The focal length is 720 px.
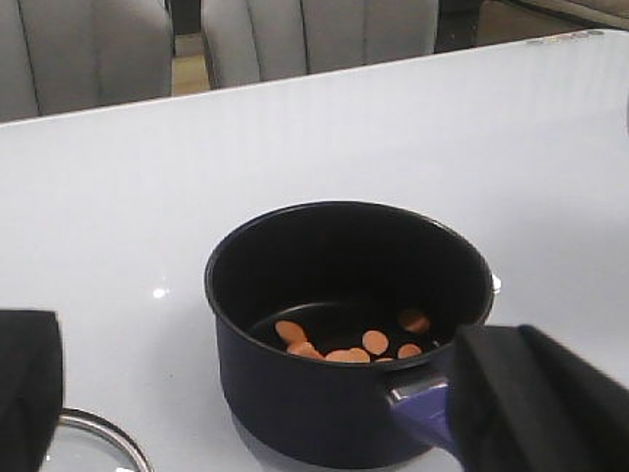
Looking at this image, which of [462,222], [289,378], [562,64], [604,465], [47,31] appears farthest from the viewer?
[47,31]

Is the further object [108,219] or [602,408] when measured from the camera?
[108,219]

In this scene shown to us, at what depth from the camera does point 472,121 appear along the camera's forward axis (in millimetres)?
840

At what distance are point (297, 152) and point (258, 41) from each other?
0.61 meters

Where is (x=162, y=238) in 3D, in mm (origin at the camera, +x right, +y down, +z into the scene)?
(-135, 2, 629)

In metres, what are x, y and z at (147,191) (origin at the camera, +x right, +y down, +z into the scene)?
(-0.166, -0.044, 0.702)

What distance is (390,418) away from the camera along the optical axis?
390 mm

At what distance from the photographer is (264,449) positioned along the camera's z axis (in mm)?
433

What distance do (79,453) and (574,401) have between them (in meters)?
0.39

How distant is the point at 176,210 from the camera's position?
0.67 metres

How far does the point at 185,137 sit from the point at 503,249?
0.38 m

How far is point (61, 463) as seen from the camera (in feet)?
1.38

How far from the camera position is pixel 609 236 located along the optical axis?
0.63 m

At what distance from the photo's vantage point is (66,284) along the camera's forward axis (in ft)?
1.87

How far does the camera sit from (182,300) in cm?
55.0

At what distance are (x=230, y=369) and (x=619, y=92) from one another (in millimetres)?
693

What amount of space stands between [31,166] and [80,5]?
565 millimetres

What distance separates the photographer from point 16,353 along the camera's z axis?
99mm

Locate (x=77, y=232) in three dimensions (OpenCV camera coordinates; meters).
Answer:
(-0.214, -0.003, 0.636)

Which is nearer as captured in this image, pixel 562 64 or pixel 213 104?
pixel 213 104

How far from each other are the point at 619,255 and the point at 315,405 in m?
0.34

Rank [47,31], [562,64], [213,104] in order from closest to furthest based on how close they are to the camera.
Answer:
[213,104] → [562,64] → [47,31]

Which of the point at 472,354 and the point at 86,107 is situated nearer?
the point at 472,354
